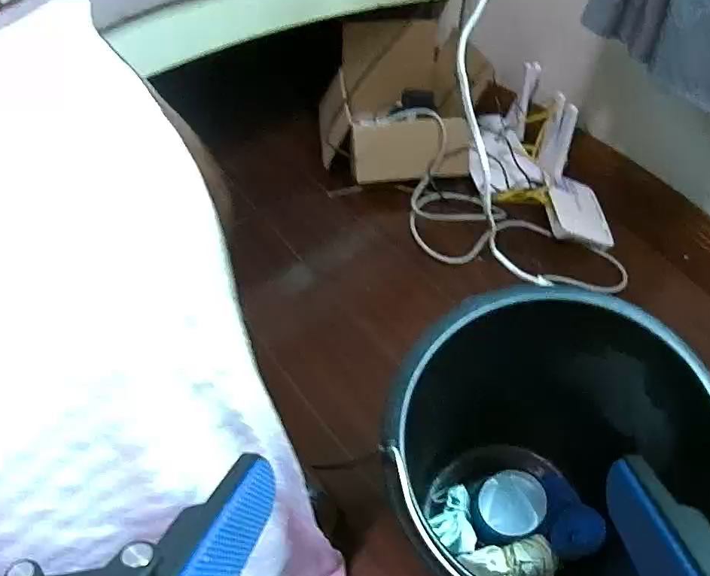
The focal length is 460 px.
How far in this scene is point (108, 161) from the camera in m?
0.094

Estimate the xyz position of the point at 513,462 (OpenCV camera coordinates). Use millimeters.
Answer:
(165, 186, 445)

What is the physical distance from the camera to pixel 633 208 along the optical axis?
728mm

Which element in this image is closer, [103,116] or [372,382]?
[103,116]

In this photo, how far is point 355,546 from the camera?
424 millimetres

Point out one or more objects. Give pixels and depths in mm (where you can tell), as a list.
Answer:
- white-covered table [36, 312]
- cardboard box [390, 124]: 712 mm
- blue cloth [574, 526]: 362 mm
- round grey lid [510, 500]: 401 mm
- black bucket [571, 342]: 341 mm
- pale face mask [450, 519]: 405 mm

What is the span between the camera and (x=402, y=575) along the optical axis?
0.400 metres

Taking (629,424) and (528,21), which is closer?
(629,424)

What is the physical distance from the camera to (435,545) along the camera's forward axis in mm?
208

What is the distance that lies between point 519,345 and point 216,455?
0.911ft

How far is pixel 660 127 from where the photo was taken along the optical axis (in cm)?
63.8

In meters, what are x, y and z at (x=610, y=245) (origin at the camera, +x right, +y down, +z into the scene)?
(0.403, -0.076, 0.655)

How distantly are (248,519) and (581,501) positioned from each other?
421 mm

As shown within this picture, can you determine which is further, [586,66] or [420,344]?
[586,66]

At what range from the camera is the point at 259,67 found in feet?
3.787

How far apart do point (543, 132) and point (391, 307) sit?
0.435 m

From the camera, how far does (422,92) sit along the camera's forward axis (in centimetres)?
89.7

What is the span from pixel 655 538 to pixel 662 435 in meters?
0.308
